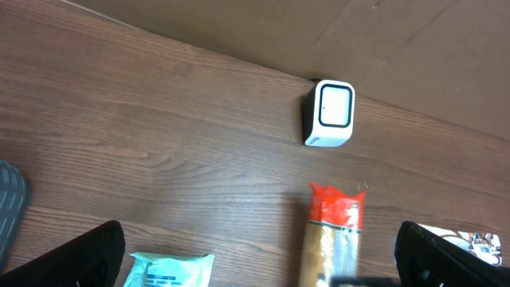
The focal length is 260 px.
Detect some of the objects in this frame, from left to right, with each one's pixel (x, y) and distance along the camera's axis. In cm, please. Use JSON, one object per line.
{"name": "teal and white packet", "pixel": [148, 269], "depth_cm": 40.2}
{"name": "white cube device", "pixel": [327, 110], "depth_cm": 51.7}
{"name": "red-capped clear package", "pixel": [334, 227], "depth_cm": 41.9}

